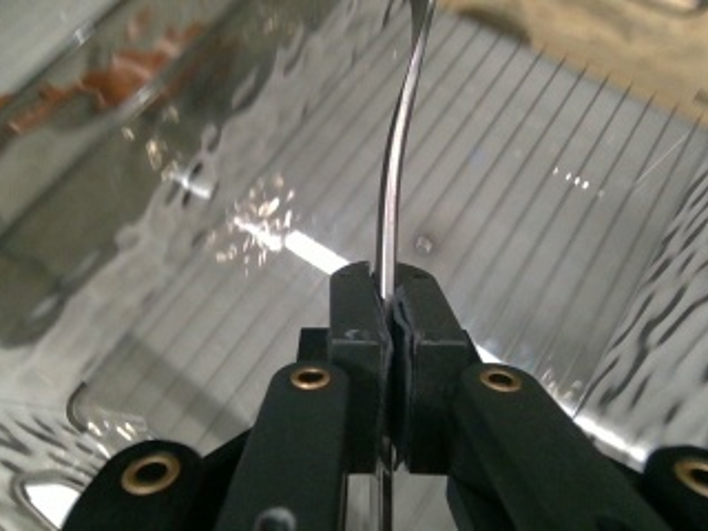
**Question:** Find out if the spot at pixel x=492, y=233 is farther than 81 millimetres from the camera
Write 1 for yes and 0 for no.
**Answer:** 1

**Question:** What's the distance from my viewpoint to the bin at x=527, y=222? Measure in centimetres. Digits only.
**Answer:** 19.4

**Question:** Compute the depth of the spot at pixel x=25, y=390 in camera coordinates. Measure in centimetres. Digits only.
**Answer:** 14.6

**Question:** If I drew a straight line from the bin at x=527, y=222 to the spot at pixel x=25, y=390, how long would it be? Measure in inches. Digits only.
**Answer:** 7.4

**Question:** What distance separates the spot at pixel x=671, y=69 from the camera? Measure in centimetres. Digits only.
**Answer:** 20.7

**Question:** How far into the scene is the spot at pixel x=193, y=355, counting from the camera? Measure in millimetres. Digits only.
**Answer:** 175

